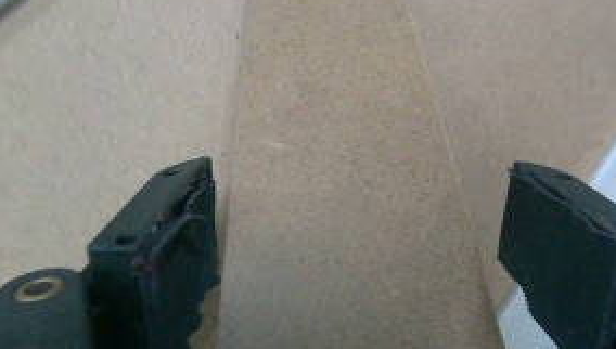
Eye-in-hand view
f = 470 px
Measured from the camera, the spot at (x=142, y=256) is 67 mm away.
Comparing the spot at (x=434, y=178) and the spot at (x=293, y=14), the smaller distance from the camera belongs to the spot at (x=434, y=178).
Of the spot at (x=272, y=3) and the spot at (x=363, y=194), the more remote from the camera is the spot at (x=272, y=3).
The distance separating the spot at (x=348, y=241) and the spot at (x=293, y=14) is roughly 87 mm.
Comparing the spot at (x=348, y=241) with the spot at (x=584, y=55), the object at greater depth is the spot at (x=584, y=55).
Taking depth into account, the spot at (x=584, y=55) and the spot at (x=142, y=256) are 191 mm apart.
